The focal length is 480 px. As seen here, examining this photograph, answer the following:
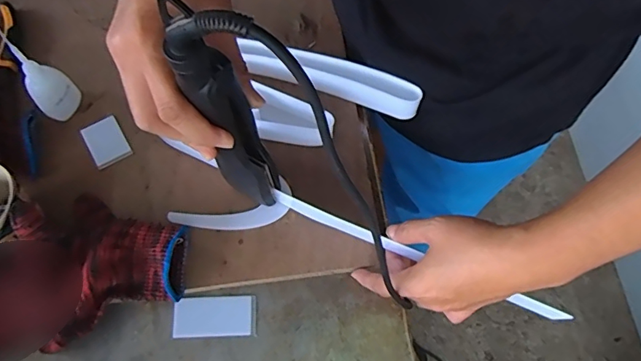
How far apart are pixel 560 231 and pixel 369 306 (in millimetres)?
213

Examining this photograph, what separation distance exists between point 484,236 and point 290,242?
198 millimetres

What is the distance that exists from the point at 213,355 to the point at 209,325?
0.094 feet

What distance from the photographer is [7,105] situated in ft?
1.681

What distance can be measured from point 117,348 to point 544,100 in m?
0.477

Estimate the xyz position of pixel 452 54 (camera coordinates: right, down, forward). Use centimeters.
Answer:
(11.9, -11.3, 43.3)

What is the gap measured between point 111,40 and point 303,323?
318 millimetres

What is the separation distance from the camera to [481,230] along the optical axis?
0.383 meters

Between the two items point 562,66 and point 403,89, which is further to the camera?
point 403,89

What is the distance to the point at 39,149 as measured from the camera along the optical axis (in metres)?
0.514

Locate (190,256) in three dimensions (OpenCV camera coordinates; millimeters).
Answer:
(-132, 76, 483)

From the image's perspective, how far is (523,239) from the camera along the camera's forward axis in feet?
1.178

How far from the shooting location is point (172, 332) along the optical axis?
47.6 centimetres

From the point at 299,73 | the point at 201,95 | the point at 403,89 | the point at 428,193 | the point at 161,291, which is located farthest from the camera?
the point at 428,193

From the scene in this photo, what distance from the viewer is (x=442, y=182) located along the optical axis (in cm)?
58.3

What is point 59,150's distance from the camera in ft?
1.705

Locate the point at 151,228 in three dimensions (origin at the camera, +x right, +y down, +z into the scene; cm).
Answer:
(-16.8, 4.8, 47.8)

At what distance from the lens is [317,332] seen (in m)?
0.482

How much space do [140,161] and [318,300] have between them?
24.3cm

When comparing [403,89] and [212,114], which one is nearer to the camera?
[212,114]

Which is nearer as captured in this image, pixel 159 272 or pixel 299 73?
pixel 299 73

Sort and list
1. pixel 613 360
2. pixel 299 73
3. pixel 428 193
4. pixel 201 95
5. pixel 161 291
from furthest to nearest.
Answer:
pixel 613 360, pixel 428 193, pixel 161 291, pixel 201 95, pixel 299 73

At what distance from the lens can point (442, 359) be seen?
1173mm
